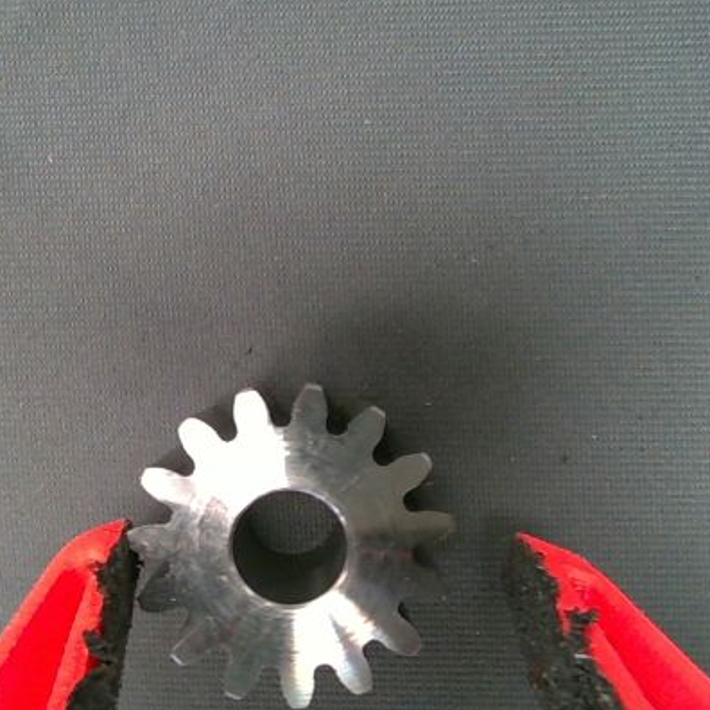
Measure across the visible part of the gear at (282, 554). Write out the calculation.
True size ≈ 3.8 cm
Edge pixels: (244, 694), (326, 399)
Size in the image = √((326 - 244)² + (694 - 399)²) = 306 px
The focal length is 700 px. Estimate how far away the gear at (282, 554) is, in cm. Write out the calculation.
Depth = focal length · true size / size in the image = 700 · 3.8 / 306 = 8.7 cm
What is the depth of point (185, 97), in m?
0.11
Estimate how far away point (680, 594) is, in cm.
10.9
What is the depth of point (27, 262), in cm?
11.3
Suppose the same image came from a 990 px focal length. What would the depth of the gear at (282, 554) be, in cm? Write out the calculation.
Depth = focal length · true size / size in the image = 990 · 3.8 / 306 = 12.3 cm
